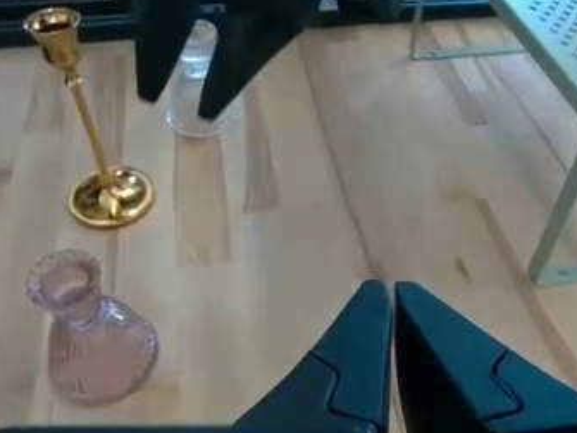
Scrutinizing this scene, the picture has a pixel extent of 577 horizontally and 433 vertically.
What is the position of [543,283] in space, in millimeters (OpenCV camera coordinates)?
(196, 52, 413)

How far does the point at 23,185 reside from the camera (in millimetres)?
494

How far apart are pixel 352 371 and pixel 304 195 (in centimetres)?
41.4

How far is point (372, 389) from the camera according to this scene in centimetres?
6.5

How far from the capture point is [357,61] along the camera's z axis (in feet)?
2.03

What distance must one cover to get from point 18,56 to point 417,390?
25.56 inches

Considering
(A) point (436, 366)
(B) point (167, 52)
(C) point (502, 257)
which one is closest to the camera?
(A) point (436, 366)

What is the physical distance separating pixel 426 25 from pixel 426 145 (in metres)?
0.23

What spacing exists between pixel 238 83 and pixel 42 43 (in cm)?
15.5

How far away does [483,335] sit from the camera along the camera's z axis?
0.08 meters

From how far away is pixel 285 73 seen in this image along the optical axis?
0.60 meters

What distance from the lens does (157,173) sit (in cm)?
50.2

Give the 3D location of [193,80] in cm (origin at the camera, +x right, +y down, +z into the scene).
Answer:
(-8.5, -12.4, 52.2)

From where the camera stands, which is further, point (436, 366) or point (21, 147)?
point (21, 147)

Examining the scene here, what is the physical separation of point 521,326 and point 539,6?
0.24 meters

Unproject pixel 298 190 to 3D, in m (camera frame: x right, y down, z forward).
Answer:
(0.010, -0.022, 0.486)

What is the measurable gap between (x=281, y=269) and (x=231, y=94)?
17.7 cm

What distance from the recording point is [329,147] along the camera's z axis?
0.52 meters

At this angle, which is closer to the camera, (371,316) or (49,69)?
(371,316)

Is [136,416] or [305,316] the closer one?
[136,416]

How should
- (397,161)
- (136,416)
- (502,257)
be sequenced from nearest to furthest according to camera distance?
1. (136,416)
2. (502,257)
3. (397,161)

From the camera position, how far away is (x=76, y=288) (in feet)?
1.04

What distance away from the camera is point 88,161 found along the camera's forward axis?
51.3 cm
